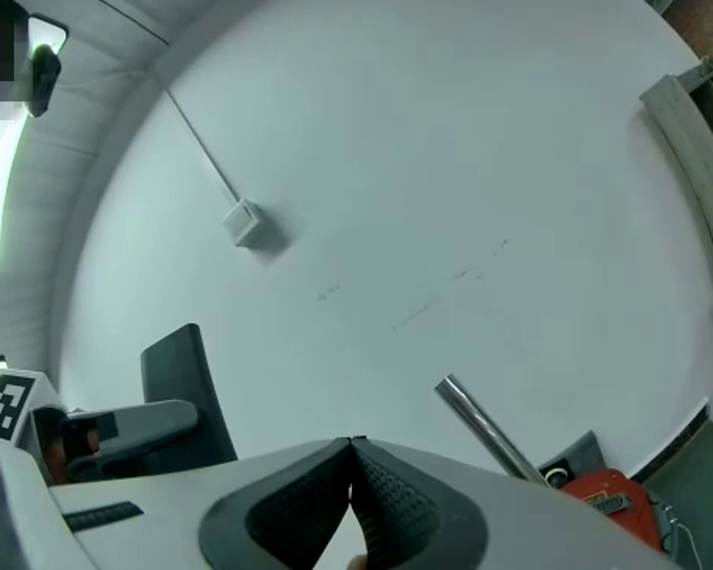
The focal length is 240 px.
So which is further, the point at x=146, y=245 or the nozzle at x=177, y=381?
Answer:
point at x=146, y=245
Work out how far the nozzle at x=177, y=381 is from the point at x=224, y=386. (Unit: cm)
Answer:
55
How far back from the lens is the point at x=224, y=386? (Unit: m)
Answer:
0.61
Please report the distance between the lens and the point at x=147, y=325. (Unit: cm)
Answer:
70
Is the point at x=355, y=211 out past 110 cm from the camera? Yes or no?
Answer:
No
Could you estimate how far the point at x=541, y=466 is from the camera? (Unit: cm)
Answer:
41
